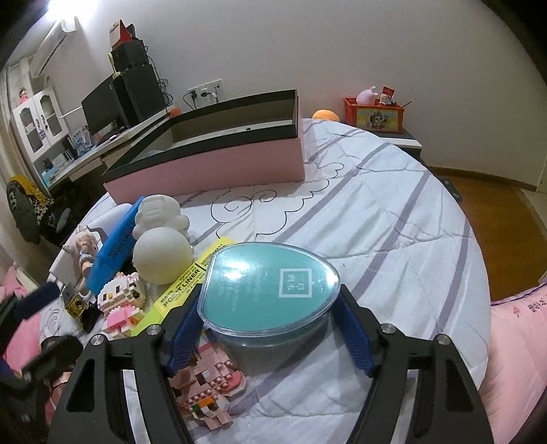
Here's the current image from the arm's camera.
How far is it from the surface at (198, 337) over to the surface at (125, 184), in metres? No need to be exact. 0.24
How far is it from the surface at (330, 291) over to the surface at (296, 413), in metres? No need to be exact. 0.06
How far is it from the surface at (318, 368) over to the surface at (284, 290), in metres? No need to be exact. 0.04
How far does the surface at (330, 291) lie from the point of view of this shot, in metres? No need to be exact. 0.09
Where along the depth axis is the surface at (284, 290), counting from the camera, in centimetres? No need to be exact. 9
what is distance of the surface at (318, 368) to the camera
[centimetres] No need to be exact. 9
